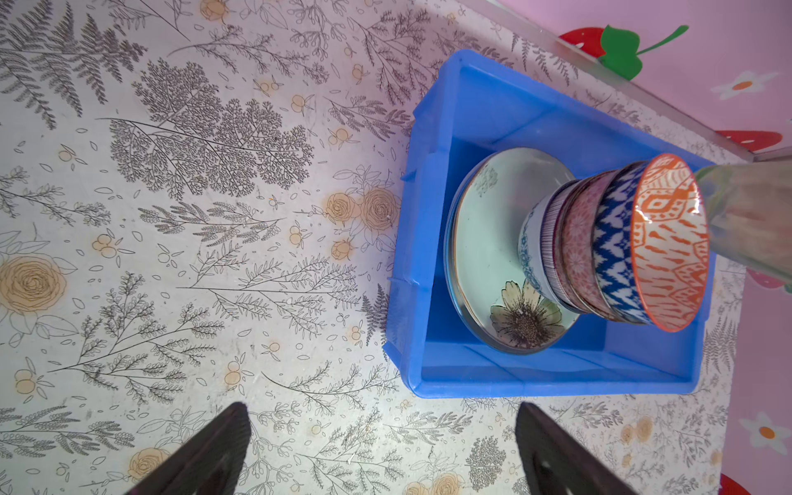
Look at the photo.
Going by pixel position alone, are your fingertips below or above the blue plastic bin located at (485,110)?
Below.
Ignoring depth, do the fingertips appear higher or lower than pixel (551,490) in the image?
Higher.
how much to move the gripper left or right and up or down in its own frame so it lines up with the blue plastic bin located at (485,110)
3.8 in right, 3.5 in up.
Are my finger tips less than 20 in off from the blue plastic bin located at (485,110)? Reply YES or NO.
YES.
